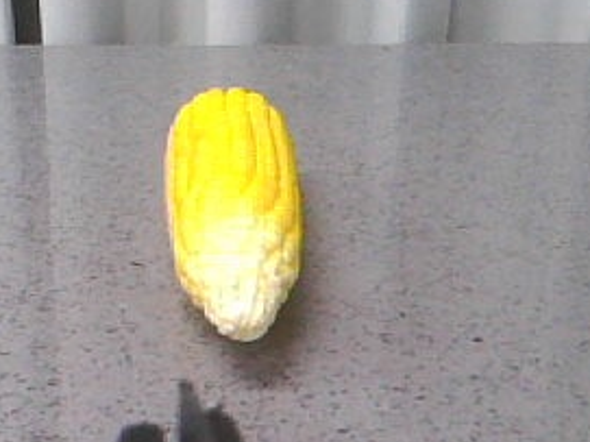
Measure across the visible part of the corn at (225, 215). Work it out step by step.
Actual size ≈ 4.5 cm
Edges: (169, 220), (303, 209)
Size in the image = √((303 - 169)² + (220 - 209)²) = 134 px
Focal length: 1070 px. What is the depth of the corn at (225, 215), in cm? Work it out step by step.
Distance = focal length × actual size / size in the image = 1070 × 4.5 / 134 = 35.9 cm
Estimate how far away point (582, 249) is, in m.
0.41
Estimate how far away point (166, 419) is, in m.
0.30
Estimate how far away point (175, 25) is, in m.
0.75
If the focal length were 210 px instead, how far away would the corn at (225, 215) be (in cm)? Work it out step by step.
Distance = focal length × actual size / size in the image = 210 × 4.5 / 134 = 7.1 cm
